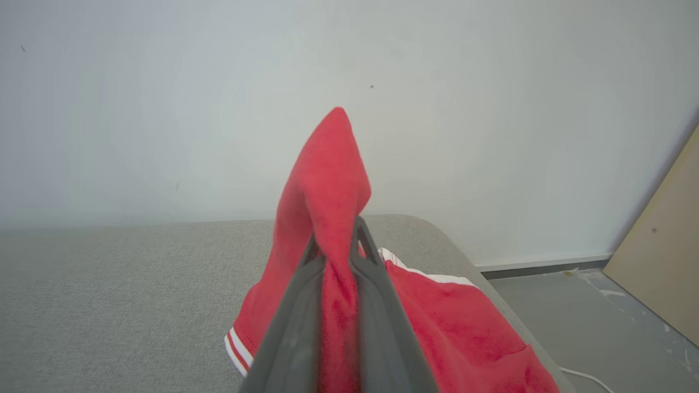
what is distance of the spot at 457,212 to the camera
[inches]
Looks like 26 inches.
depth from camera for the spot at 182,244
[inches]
Estimated at 14 inches.
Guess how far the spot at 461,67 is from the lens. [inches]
Depth: 20 inches.
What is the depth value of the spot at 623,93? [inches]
About 22 inches.
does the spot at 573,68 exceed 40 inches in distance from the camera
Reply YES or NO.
NO
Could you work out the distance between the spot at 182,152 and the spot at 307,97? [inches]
About 10 inches, straight-line.
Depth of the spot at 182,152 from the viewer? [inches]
Roughly 20 inches from the viewpoint.
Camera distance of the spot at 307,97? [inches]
20 inches from the camera.
